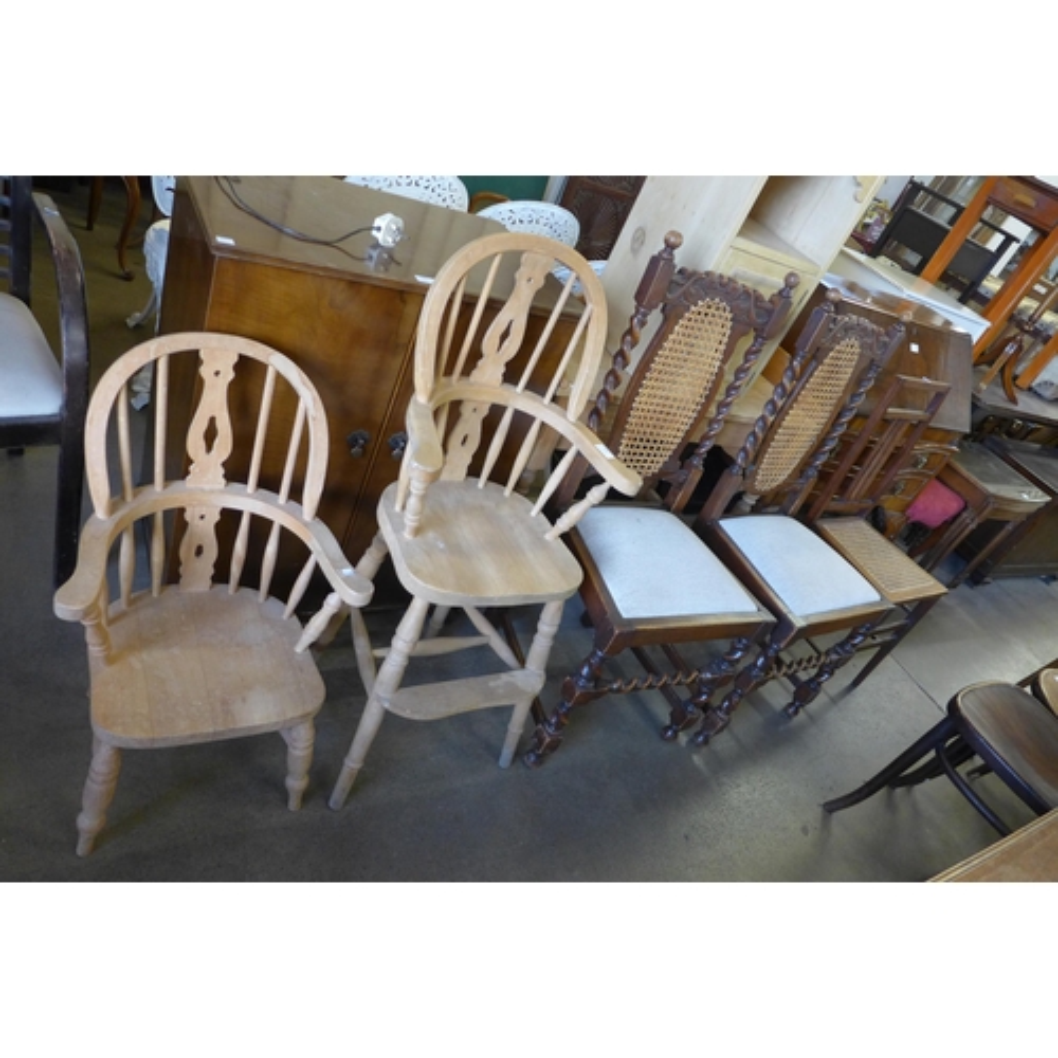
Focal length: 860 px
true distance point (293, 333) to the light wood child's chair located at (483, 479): 0.40 metres.
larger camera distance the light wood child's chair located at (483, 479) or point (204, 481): The light wood child's chair located at (483, 479).
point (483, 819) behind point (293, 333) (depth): 0.24 metres.
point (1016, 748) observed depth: 1.46 metres.
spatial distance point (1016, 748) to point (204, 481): 1.38 metres.
